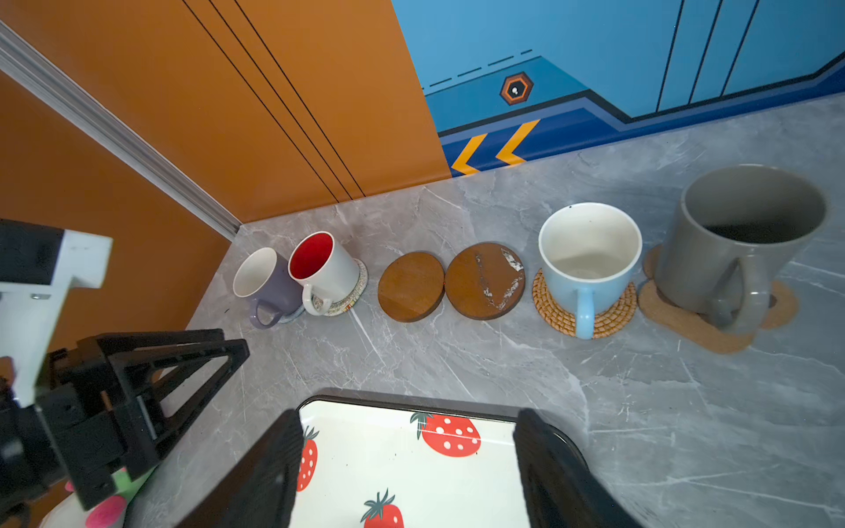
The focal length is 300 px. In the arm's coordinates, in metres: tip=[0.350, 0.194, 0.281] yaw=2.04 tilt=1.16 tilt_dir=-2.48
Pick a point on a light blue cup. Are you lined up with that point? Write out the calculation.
Light blue cup: pixel (591, 239)
Where the gripper would land if it went straight down: (516, 473)
Gap right in the image: about 0.125 m
Gap up in the image: about 0.185 m
Image right, in the arm's axes = (cos(yaw), sin(yaw)) = (cos(2.04), sin(2.04)) = (-0.452, 0.892)
Image up, in the arm's axes = (-sin(yaw), cos(yaw)) = (-0.892, -0.452)
Move = gap right * image right + gap up * image up = 0.125 * (-0.452, 0.892) + 0.185 * (-0.892, -0.452) = (-0.222, 0.028) m
Goal = tip + move = (0.350, 0.194) + (-0.222, 0.028) = (0.128, 0.222) m
Distance to move = sqrt((-0.222)^2 + 0.028^2) = 0.224 m
Lined up (within 0.02 m)? 0.224 >= 0.02, so no
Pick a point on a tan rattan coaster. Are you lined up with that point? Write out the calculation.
Tan rattan coaster: pixel (611, 321)
Where the gripper would land if it went straight down: (516, 473)
Gap right in the image: about 0.129 m
Gap up in the image: about 0.125 m
Image right, in the arm's axes = (cos(yaw), sin(yaw)) = (cos(2.04), sin(2.04)) = (-0.452, 0.892)
Image up, in the arm's axes = (-sin(yaw), cos(yaw)) = (-0.892, -0.452)
Move = gap right * image right + gap up * image up = 0.129 * (-0.452, 0.892) + 0.125 * (-0.892, -0.452) = (-0.170, 0.059) m
Goal = tip + move = (0.350, 0.194) + (-0.170, 0.059) = (0.180, 0.253) m
Distance to move = sqrt((-0.170)^2 + 0.059^2) = 0.180 m
Lined up (within 0.02 m)? 0.180 >= 0.02, so no
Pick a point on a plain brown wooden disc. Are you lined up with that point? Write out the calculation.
Plain brown wooden disc: pixel (485, 273)
Where the gripper would land if it went straight down: (516, 473)
Gap right in the image: about 0.004 m
Gap up in the image: about 0.212 m
Image right, in the arm's axes = (cos(yaw), sin(yaw)) = (cos(2.04), sin(2.04)) = (-0.452, 0.892)
Image up, in the arm's axes = (-sin(yaw), cos(yaw)) = (-0.892, -0.452)
Move = gap right * image right + gap up * image up = 0.004 * (-0.452, 0.892) + 0.212 * (-0.892, -0.452) = (-0.191, -0.092) m
Goal = tip + move = (0.350, 0.194) + (-0.191, -0.092) = (0.159, 0.102) m
Distance to move = sqrt((-0.191)^2 + (-0.092)^2) = 0.212 m
Lined up (within 0.02 m)? 0.212 >= 0.02, so no
